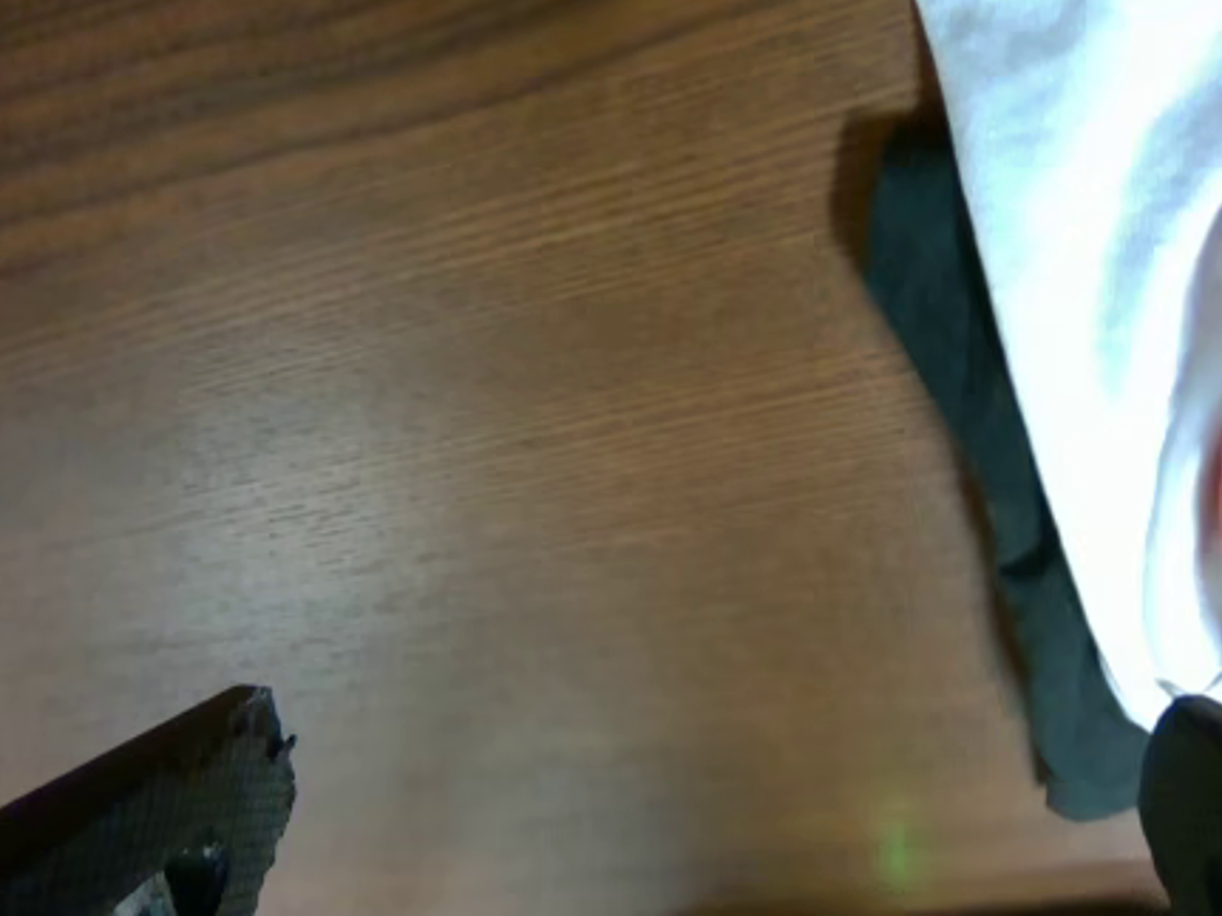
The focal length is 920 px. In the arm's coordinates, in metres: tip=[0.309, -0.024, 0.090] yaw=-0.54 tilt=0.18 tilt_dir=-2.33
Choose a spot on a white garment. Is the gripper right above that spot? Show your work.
White garment: pixel (1135, 12)
Going straight down, the gripper lands at: (739, 287)
Gap right in the picture ≈ 0.060 m
Gap up in the picture ≈ 0.051 m
Picture right, in the arm's axes = (cos(yaw), sin(yaw)) = (cos(-0.54), sin(-0.54)) = (0.858, -0.514)
Picture up, in the arm's axes = (-sin(yaw), cos(yaw)) = (0.514, 0.858)
Move = gap right · picture right + gap up · picture up = 0.060 · (0.858, -0.514) + 0.051 · (0.514, 0.858) = (0.078, 0.013) m
Target = tip + move = (0.309, -0.024) + (0.078, 0.013) = (0.387, -0.011) m
Distance to move = √(0.078² + 0.013²) = 0.079 m
Lined up (within 0.02 m)? 0.079 ≥ 0.02, so no
